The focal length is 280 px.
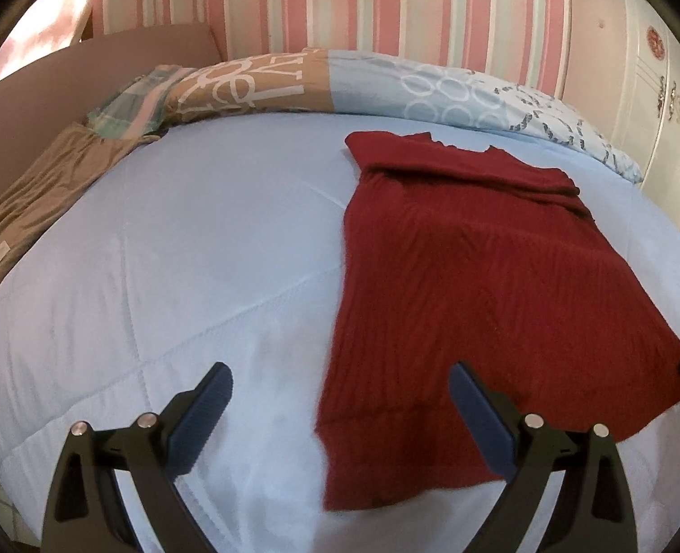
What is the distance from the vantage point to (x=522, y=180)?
349 mm

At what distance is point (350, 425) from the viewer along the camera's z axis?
0.439 ft

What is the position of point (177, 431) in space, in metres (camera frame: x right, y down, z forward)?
(-0.048, 0.045, 0.061)

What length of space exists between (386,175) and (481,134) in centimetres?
47.8

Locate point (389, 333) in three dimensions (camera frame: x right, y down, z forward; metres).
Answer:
(0.032, 0.036, 0.172)

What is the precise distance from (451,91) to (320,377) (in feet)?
2.516

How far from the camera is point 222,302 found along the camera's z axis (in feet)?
0.686

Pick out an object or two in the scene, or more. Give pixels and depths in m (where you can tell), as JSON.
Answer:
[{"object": "brown cloth", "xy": [37, 198]}, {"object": "white wardrobe", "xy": [653, 100]}, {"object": "dark red knitted sweater", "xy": [451, 280], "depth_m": 0.202}, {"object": "light blue bedcover", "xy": [181, 257], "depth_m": 0.250}]

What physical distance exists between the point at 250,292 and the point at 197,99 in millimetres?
828

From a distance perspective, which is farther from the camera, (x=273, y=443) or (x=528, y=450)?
(x=273, y=443)

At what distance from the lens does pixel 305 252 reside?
0.253m

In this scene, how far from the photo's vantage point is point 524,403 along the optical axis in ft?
0.423

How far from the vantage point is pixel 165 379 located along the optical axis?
6.23 inches

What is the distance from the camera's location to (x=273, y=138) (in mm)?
511

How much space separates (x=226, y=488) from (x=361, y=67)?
860 mm

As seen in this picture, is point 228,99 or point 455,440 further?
point 228,99

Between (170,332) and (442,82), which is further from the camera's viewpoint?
(442,82)

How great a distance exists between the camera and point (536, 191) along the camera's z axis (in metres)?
0.341
